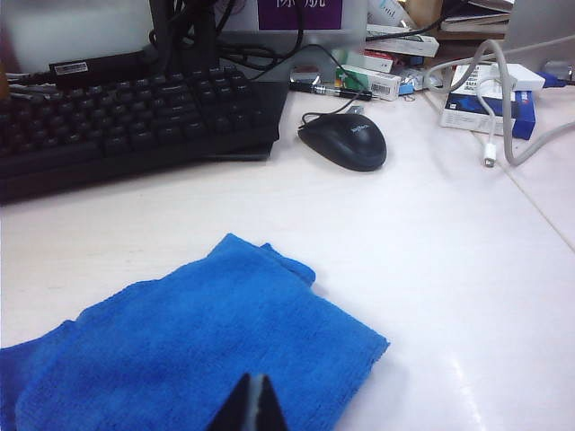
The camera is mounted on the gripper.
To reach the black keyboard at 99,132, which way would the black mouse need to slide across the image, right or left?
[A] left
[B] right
A
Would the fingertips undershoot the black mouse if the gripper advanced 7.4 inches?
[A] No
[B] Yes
B
